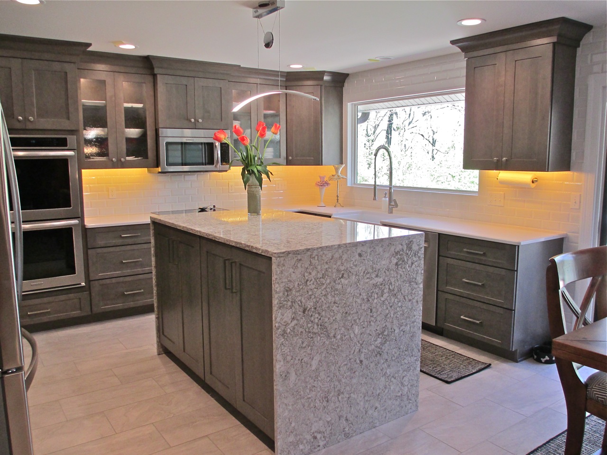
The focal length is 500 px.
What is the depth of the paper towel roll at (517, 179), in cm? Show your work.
Edges: (497, 176), (538, 181)
Real span ≈ 32.1 cm
Span in the image = √((538 - 497)² + (181 - 176)²) = 41 px
Distance = focal length × real span / span in the image = 500 × 32.1 / 41 = 391.5 cm
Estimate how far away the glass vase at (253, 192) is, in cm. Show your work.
Edges: (252, 175), (254, 215)
Real span ≈ 28.0 cm
Span in the image = √((254 - 252)² + (215 - 175)²) = 40 px
Distance = focal length × real span / span in the image = 500 × 28.0 / 40 = 350.0 cm
